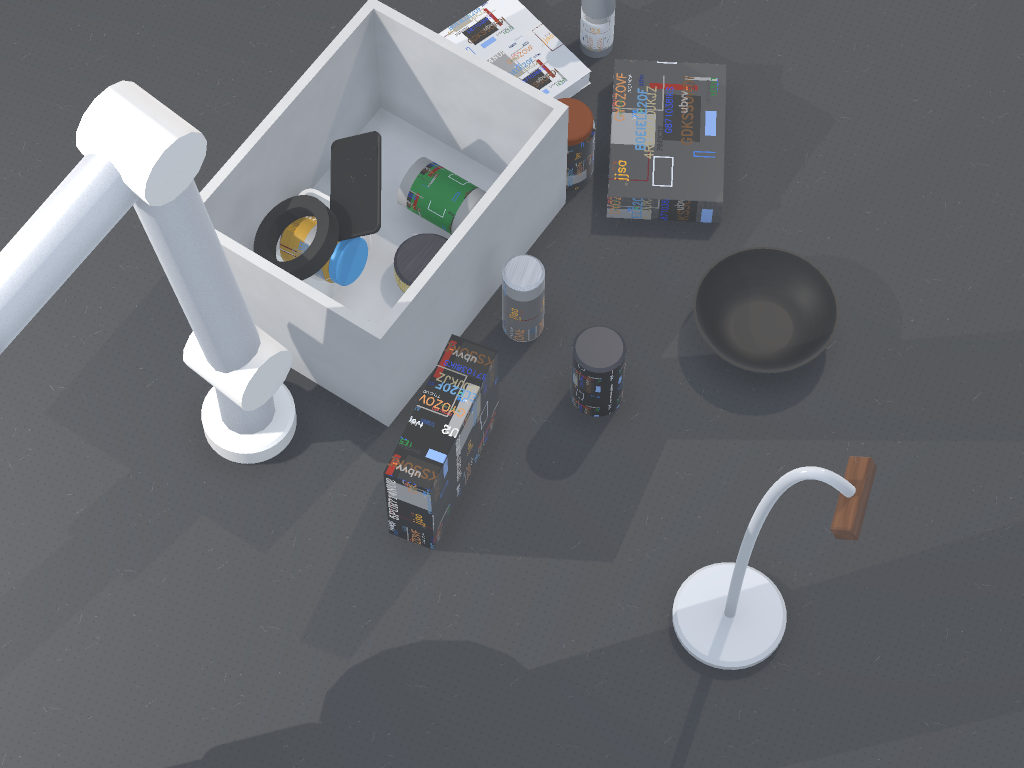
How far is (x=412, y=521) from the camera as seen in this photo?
3.060 metres

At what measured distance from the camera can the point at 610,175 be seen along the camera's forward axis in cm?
330.9

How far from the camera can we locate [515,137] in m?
3.266

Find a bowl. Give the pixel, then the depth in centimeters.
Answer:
(766, 309), 326.7 centimeters

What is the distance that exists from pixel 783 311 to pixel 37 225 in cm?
108.9

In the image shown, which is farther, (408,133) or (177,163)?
(408,133)

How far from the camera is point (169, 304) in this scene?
3276 mm

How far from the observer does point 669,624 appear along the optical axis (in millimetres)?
3062

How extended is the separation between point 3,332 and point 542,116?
866mm

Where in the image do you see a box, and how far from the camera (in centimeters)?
(667, 141), 333.4 centimeters

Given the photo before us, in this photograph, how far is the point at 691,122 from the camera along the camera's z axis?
334.9 cm

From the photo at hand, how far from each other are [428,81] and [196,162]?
76.9 centimetres

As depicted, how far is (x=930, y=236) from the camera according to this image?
3.324 meters

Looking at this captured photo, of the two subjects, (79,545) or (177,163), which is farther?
(79,545)

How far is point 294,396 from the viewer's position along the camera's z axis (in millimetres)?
3211

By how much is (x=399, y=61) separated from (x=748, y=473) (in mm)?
697

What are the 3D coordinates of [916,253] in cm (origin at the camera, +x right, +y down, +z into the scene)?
(52.4, -16.9, 331.2)

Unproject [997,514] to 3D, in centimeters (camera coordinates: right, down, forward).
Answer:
(59.4, 16.0, 313.1)

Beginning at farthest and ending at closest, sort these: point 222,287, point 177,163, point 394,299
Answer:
1. point 394,299
2. point 222,287
3. point 177,163
